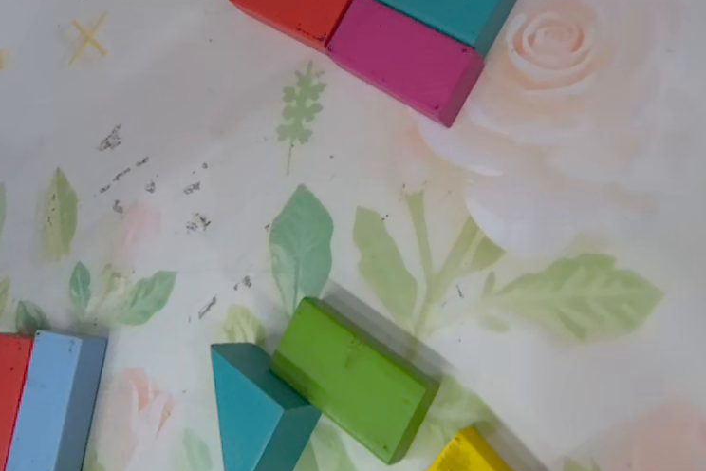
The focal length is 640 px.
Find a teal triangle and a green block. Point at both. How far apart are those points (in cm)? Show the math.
Teal triangle: at (268, 417), depth ≈ 22.2 cm
Green block: at (330, 361), depth ≈ 23.6 cm
Difference across the image ≈ 2.4 cm
Depth difference = 23.6 − 22.2 = 1.4 cm
Straight-line distance = √(difference across the image² + depth difference²) = √(2.4² + 1.4²) = 2.8 cm
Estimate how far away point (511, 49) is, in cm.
25.4
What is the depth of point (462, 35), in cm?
24.8
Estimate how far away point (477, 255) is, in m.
0.241
